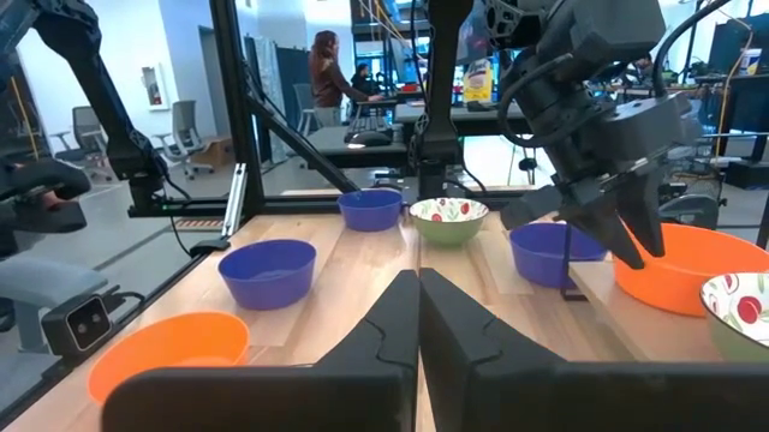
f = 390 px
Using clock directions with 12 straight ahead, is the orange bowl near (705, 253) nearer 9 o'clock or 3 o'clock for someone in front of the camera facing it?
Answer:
9 o'clock
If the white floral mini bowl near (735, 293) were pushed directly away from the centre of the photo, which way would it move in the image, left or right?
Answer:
right
